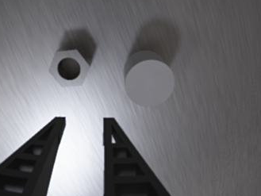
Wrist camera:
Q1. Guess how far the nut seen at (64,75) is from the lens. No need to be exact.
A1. Seen from the camera, the nut seen at (64,75) lies at a depth of 0.15 metres.

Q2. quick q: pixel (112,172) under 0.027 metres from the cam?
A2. no

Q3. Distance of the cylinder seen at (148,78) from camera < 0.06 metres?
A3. no

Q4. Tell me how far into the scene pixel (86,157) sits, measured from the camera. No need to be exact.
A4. From where the picture was taken, pixel (86,157) is about 0.19 metres away.

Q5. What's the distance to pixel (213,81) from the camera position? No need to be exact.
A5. The depth of pixel (213,81) is 0.17 metres.

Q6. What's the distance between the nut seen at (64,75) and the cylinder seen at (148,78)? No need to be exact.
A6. The estimated distance from the cylinder seen at (148,78) to the nut seen at (64,75) is 0.06 metres.

